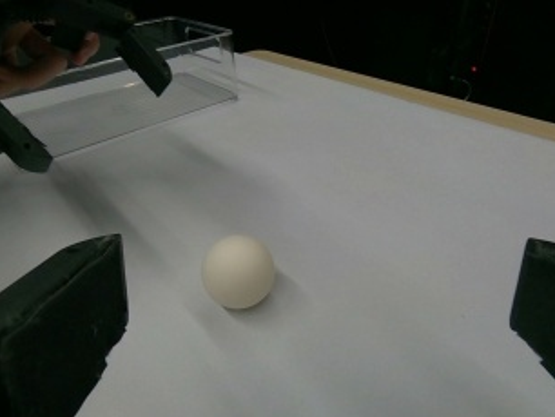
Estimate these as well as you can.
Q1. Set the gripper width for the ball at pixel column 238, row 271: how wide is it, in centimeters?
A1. 3.9 cm or so.

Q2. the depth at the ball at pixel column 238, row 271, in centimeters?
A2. Maybe 19.9 cm.

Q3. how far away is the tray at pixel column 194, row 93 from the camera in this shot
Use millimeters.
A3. I'd say 492 mm.

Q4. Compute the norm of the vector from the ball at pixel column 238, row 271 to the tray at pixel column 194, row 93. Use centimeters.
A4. Best guess: 35.5 cm.

